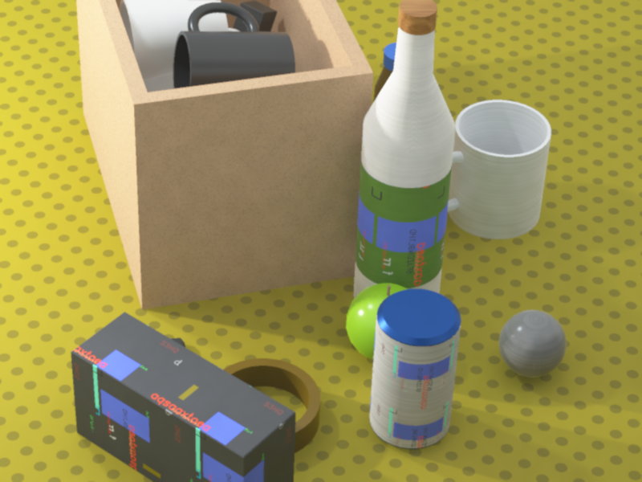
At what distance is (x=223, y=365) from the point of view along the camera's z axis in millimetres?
1558

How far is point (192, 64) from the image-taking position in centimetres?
155.3

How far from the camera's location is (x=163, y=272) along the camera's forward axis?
1.59 m

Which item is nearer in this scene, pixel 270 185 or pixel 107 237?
pixel 270 185

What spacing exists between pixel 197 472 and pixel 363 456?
151 mm

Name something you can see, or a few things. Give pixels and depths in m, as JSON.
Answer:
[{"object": "ball", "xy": [532, 343], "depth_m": 1.521}, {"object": "box", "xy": [176, 410], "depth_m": 1.387}]

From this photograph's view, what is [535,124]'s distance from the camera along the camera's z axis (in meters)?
1.70

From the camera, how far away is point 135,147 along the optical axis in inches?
58.94

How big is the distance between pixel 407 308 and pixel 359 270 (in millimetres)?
166

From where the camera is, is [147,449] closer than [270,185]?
Yes

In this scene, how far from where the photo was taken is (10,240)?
1.68 meters

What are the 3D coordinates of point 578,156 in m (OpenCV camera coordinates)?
(0.252, -0.083, 1.801)

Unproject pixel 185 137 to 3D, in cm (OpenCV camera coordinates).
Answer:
(-11.1, -8.4, 150.3)

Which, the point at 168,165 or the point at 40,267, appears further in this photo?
the point at 40,267

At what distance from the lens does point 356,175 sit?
1578 mm

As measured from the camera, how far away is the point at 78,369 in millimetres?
1440

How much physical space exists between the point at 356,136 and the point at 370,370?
19.9 centimetres

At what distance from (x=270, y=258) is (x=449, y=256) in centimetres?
17.5
